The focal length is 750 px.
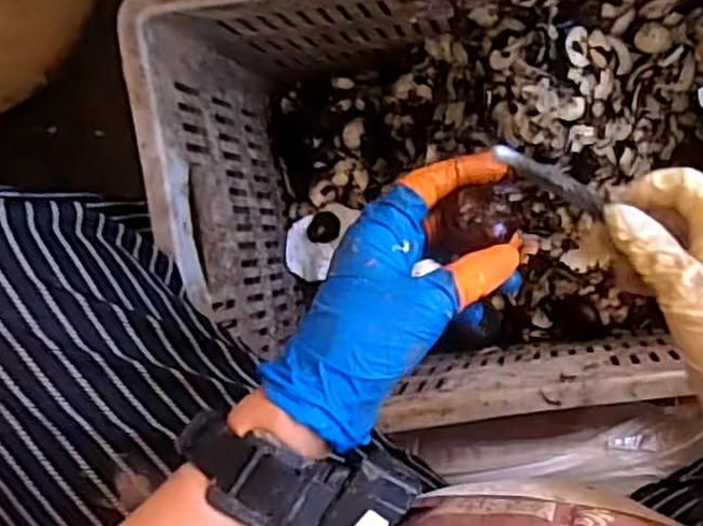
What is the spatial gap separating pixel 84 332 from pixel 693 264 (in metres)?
0.311

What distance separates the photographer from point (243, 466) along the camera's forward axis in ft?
1.048

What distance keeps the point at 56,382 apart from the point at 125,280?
0.071 m

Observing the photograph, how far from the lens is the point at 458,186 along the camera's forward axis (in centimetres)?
36.8

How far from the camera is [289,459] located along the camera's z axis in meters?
0.321

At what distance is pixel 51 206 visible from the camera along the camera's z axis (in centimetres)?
46.2

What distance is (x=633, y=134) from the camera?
0.592m

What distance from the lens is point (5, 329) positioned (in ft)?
1.374

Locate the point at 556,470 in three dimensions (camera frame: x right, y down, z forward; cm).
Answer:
(14.0, 14.1, 48.9)

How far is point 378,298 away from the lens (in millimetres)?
328

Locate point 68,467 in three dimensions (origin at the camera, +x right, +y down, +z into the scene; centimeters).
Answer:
(-13.5, 10.3, 40.9)

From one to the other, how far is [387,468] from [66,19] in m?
0.623

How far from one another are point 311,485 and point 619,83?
1.363ft

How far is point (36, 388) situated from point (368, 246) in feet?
0.627

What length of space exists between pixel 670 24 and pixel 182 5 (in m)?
0.373

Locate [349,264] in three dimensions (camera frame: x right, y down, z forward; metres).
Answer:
(0.002, 0.001, 0.343)

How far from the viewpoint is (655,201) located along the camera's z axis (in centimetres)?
35.5

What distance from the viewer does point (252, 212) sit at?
66.8 centimetres
